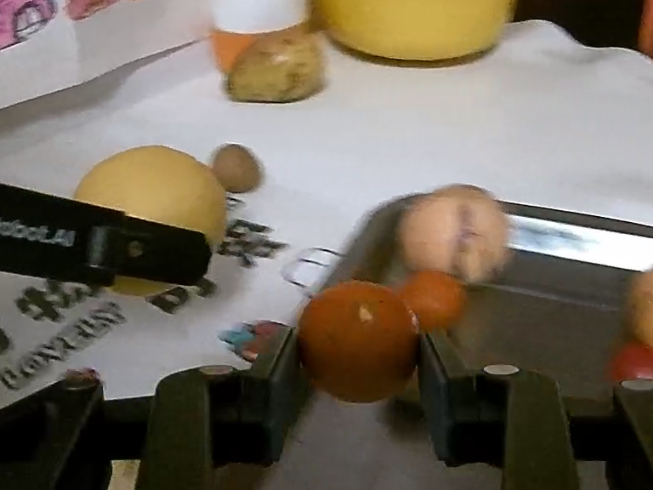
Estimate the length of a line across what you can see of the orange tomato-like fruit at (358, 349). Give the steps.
Actual size ≈ 2.7 cm
Edge pixels: (358, 281), (358, 402)
Size in the image = 402 - 281 = 121 px
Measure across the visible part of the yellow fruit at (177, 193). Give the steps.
Actual size ≈ 4.9 cm
Edge pixels: (98, 164), (225, 211)
Size in the image = sqrt((225 - 98)^2 + (211 - 164)^2) = 135 px
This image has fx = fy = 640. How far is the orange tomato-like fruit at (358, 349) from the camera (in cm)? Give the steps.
Depth = focal length * actual size / size in the image = 640 * 2.7 / 121 = 14.3 cm
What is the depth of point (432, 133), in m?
0.43
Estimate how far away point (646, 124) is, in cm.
44.5
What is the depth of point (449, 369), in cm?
11.0
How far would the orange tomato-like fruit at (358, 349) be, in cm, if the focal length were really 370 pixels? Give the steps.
Depth = focal length * actual size / size in the image = 370 * 2.7 / 121 = 8.3 cm
